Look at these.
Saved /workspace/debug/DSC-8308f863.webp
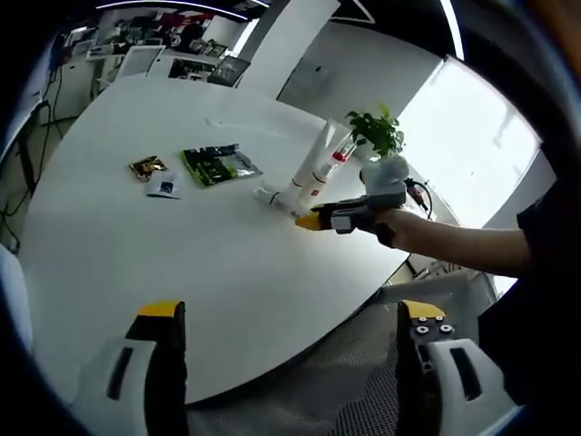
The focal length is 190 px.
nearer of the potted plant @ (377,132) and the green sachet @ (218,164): the green sachet
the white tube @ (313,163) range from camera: 365 millimeters
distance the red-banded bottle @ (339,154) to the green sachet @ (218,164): 254 millimeters
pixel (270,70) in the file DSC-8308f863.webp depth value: 2241 millimeters
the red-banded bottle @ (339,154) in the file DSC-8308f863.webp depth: 382 millimeters
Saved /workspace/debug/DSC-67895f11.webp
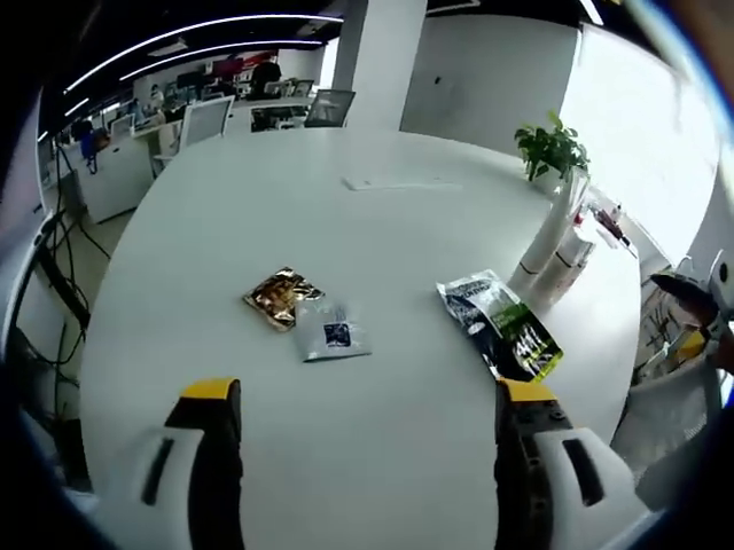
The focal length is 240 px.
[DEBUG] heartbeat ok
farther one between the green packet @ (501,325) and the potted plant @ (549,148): the potted plant
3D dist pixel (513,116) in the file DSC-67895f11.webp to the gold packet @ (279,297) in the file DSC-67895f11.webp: 2893 millimeters
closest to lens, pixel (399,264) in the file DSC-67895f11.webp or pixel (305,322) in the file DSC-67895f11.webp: pixel (305,322) in the file DSC-67895f11.webp
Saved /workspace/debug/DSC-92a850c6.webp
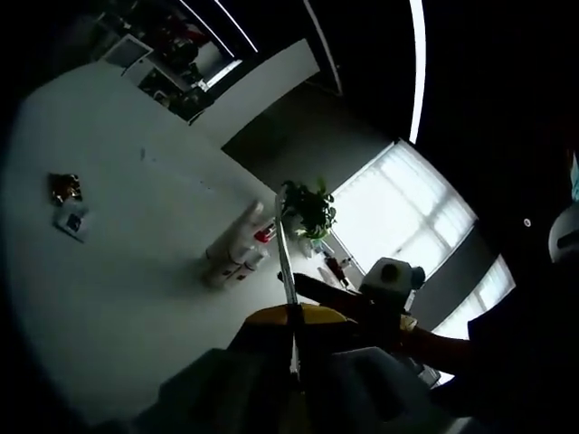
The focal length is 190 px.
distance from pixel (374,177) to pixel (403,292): 2672 millimeters
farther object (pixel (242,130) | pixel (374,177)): pixel (242,130)
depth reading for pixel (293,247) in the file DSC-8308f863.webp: 327 millimeters
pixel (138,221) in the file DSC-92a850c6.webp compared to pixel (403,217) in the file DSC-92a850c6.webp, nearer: pixel (138,221) in the file DSC-92a850c6.webp
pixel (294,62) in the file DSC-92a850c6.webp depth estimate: 2248 millimeters
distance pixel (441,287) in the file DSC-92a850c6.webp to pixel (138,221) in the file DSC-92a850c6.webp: 2771 millimeters
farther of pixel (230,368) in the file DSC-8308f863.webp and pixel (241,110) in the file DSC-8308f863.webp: pixel (241,110) in the file DSC-8308f863.webp
